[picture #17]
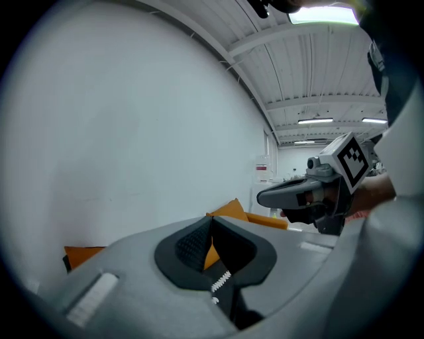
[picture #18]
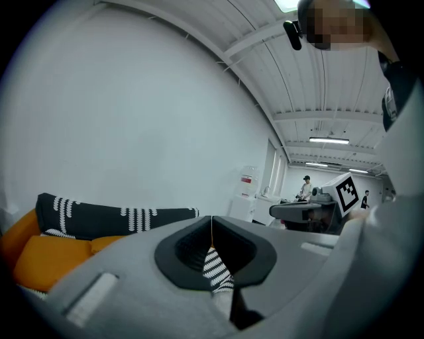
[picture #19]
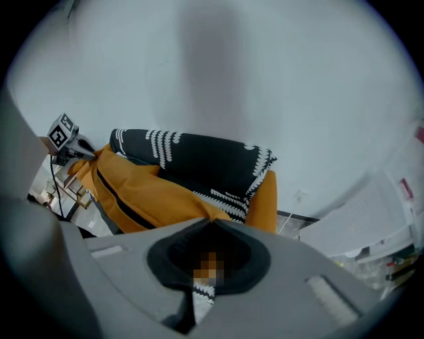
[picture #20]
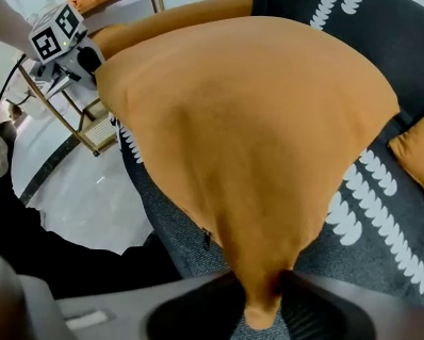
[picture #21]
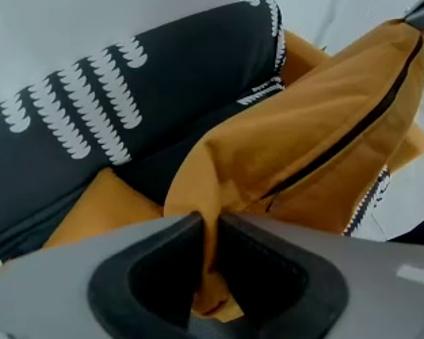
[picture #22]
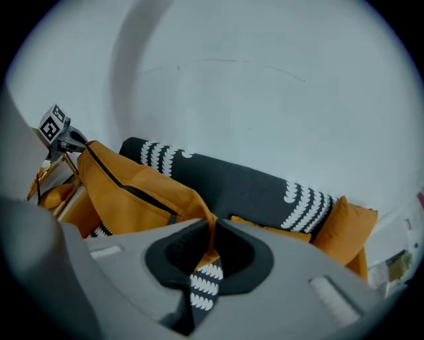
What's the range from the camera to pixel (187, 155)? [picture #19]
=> 55.0 cm
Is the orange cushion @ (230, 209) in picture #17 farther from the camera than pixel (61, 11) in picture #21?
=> yes
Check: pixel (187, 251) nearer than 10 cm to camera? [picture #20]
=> no
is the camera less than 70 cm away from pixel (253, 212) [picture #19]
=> yes
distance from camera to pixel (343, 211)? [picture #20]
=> 16.3 cm
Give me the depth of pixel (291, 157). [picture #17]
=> 501.2 cm
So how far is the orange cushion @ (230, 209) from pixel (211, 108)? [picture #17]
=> 107.9 cm
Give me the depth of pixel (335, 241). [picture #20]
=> 14.8 cm
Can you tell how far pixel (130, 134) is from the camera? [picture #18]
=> 64.7 cm
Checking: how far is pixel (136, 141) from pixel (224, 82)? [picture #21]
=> 29.4 cm
